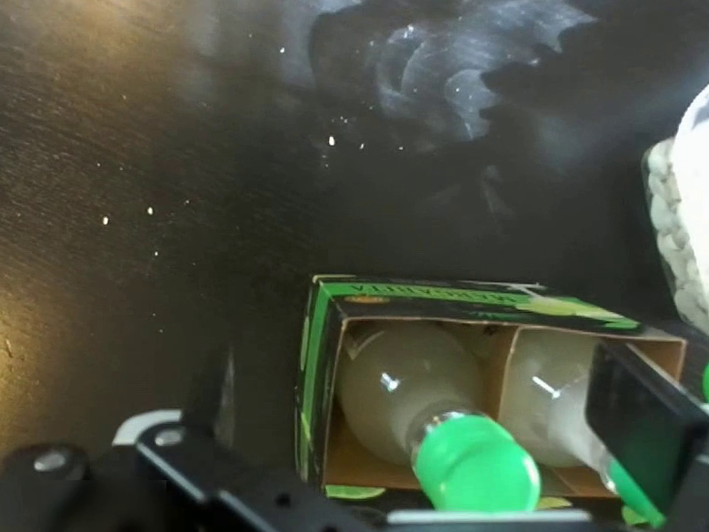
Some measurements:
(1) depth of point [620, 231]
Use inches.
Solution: Roughly 13.2 in
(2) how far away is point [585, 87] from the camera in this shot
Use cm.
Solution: Roughly 32.3 cm
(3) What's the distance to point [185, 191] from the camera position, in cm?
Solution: Roughly 30.1 cm
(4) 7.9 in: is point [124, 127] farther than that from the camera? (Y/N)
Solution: Y
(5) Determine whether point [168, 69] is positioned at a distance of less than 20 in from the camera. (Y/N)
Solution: Y
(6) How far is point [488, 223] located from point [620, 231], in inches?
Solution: Roughly 2.6 in
